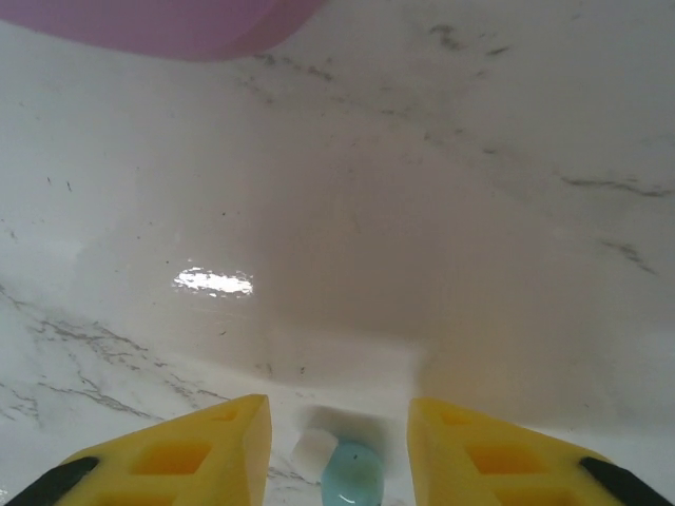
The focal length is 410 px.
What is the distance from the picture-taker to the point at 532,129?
67mm

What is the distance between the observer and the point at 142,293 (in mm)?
96

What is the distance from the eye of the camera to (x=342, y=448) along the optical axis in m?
0.104

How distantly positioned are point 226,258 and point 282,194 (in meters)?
0.020

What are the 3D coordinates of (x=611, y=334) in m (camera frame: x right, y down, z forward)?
(0.053, 0.016, 0.080)

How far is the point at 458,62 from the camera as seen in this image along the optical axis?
0.065m

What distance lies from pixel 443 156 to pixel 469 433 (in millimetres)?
48

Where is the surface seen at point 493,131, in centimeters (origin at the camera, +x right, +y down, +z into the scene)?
(2.6, -2.0, 6.8)

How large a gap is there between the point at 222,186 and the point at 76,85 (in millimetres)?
33

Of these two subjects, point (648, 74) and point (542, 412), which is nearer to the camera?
point (648, 74)

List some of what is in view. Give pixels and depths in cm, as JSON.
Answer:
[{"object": "teal earbud", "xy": [351, 477], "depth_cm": 9.8}, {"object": "marble table", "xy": [422, 211], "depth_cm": 7.6}]

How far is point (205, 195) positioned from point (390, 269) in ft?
0.131

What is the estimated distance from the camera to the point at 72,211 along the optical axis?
0.295 ft

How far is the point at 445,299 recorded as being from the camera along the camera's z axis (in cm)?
8.3

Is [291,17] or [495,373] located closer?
[291,17]

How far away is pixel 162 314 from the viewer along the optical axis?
3.86 inches

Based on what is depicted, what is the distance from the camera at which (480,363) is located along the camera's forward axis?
0.288 ft
